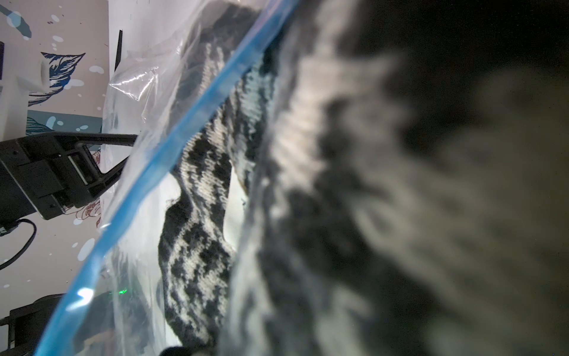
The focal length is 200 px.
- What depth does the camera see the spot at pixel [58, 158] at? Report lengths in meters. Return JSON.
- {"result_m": 0.176}
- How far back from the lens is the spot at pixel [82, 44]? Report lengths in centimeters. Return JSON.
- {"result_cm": 49.1}
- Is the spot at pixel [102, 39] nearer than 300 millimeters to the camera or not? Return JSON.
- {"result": false}
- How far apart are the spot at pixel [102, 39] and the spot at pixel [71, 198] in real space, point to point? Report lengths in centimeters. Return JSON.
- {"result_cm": 55.2}
